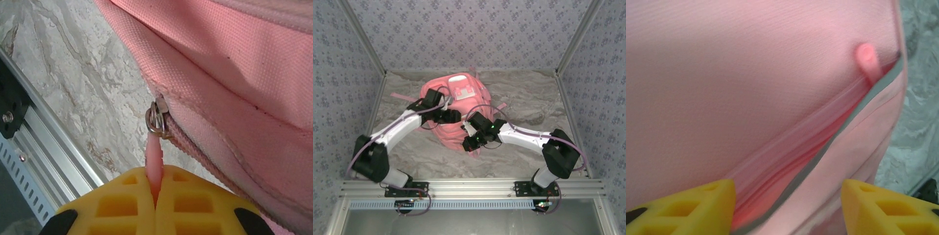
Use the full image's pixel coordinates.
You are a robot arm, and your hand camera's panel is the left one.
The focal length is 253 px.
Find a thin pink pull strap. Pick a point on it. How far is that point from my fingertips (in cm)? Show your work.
Where the fingertips would meet: pixel (154, 181), depth ~ 9.3 cm
Thin pink pull strap: pixel (153, 159), depth ~ 8.2 cm
Ahead = object depth - fingertip depth = 8.2 - 9.3 = -1.1 cm
Right of the fingertips ~ -0.1 cm
Down from the fingertips ~ -1.1 cm
Total distance = sqrt(ahead**2 + right**2 + down**2) = sqrt((-1.1)**2 + (-0.1)**2 + (-1.1)**2) = 1.6 cm
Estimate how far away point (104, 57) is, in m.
0.214
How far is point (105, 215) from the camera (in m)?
0.070
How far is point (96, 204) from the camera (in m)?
0.068
